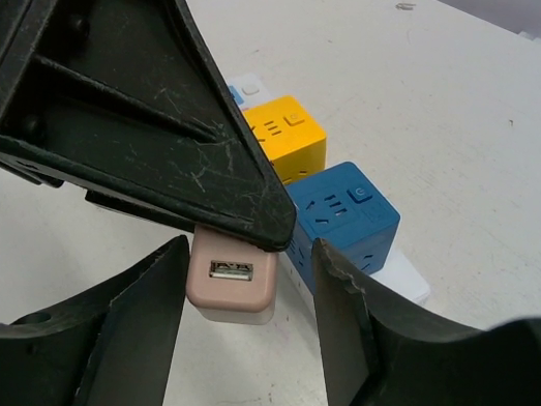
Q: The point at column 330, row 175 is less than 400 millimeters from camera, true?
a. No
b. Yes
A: b. Yes
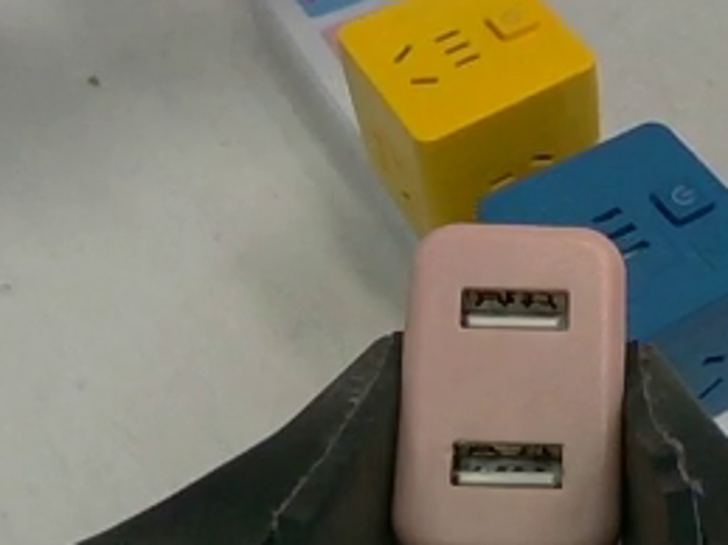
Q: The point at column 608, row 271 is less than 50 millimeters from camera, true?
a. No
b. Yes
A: a. No
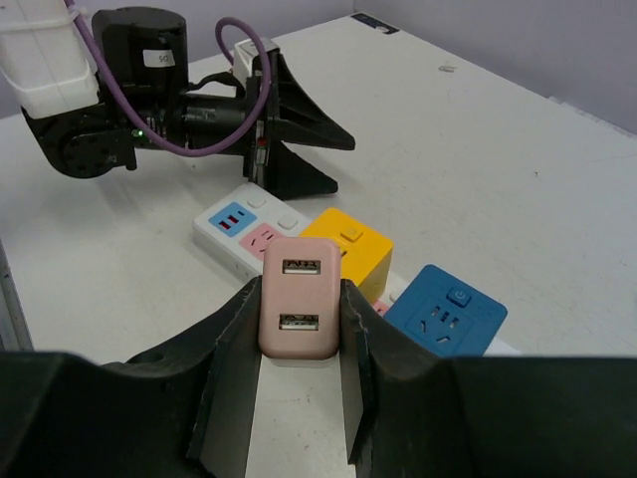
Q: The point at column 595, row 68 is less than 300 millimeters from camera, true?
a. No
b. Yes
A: a. No
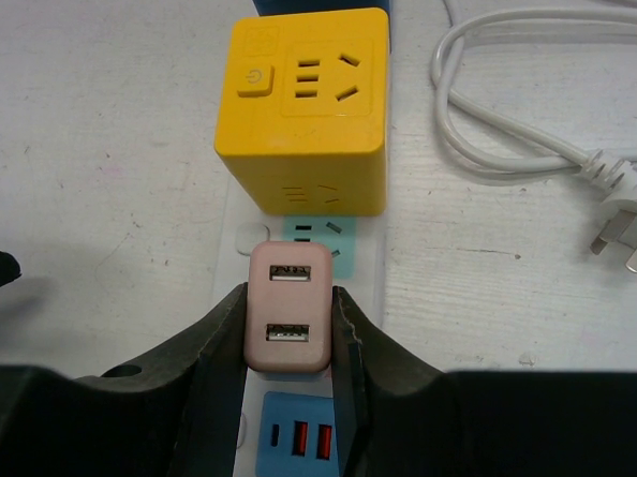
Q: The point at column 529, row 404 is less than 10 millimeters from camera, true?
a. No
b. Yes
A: a. No
